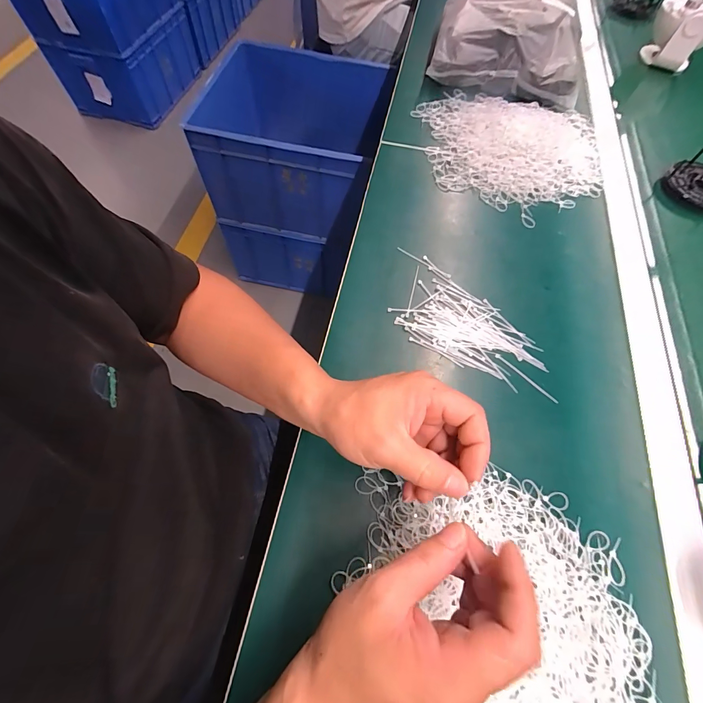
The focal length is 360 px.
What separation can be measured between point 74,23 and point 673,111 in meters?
1.92

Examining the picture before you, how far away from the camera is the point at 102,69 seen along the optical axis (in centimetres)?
143.5

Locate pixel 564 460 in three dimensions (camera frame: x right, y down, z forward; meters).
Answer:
(0.209, 0.107, 0.349)

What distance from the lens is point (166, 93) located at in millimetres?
1621

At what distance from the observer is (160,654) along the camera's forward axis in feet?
0.82

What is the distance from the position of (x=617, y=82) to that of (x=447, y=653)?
3.485 ft

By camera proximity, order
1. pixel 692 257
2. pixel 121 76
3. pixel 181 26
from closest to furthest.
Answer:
pixel 692 257 < pixel 121 76 < pixel 181 26

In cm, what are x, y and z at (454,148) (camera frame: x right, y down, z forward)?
(16.0, -31.5, 55.1)

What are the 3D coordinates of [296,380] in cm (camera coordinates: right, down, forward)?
(-4.3, 2.2, 27.7)

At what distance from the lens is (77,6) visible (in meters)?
1.26

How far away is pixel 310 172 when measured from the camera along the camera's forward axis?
846 mm

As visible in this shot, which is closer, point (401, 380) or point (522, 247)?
point (401, 380)

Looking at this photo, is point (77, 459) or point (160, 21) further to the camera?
point (160, 21)

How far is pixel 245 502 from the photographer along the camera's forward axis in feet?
1.26

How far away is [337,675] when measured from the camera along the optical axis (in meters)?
0.18

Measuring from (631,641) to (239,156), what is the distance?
101.9cm

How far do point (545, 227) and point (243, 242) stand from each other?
89.3cm

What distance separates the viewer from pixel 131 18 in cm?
137.7

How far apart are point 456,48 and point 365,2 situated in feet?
1.96

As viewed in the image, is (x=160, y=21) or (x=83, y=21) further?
(x=160, y=21)

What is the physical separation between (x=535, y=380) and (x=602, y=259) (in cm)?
21.9

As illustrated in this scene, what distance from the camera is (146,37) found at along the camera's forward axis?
1452 millimetres

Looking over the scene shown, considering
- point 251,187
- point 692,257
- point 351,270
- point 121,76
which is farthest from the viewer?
point 121,76
